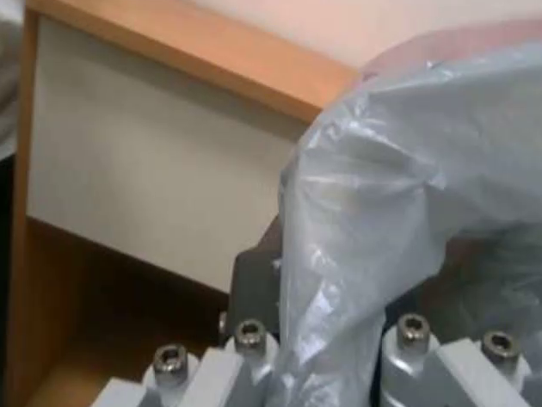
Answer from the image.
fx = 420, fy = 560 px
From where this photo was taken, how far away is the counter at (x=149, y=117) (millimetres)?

380 millimetres.

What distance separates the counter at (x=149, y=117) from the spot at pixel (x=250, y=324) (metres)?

0.304 metres.

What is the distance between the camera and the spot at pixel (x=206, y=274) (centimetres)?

42.0 centimetres.

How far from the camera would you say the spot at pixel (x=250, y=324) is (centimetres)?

10.6 centimetres.

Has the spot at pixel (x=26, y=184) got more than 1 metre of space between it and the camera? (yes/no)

No.

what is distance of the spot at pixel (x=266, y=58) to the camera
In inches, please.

18.2 inches.

